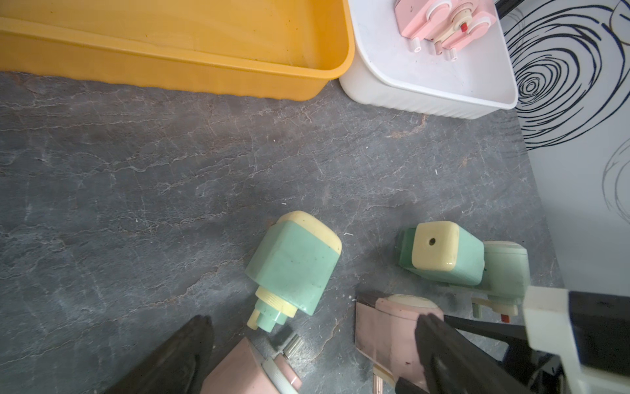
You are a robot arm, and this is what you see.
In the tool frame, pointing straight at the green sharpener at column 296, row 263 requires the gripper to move down.
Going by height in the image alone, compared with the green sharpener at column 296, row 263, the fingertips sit lower.
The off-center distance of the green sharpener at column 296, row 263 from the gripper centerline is 1.2 cm to the left.
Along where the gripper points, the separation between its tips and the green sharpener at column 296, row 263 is 6.6 cm.
